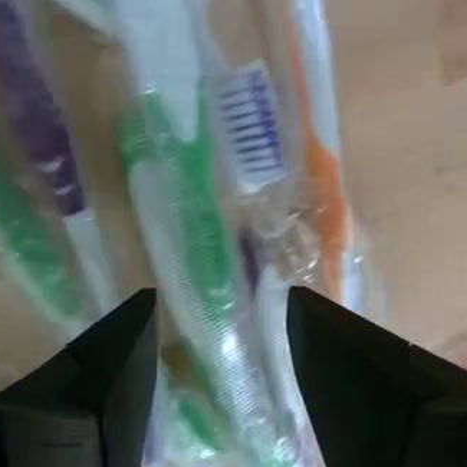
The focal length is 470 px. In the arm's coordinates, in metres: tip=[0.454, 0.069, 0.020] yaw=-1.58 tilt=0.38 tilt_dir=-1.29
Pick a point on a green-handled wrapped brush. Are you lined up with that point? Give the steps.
Green-handled wrapped brush: pixel (191, 250)
Going straight down, the gripper lands at: (201, 285)
Offset right in the image ≈ -0.002 m
Offset up in the image ≈ 0.010 m
Image right, in the arm's axes = (cos(yaw), sin(yaw)) = (cos(-1.58), sin(-1.58)) = (-0.009, -1.000)
Image up, in the arm's axes = (-sin(yaw), cos(yaw)) = (1.000, -0.009)
Move = offset right * image right + offset up * image up = -0.002 * (-0.009, -1.000) + 0.010 * (1.000, -0.009) = (0.010, 0.002) m
Goal = tip + move = (0.454, 0.069) + (0.010, 0.002) = (0.464, 0.071) m
Length of the move = sqrt(0.010^2 + 0.002^2) = 0.010 m
Lined up (within 0.02 m)? 0.010 < 0.02, so yes
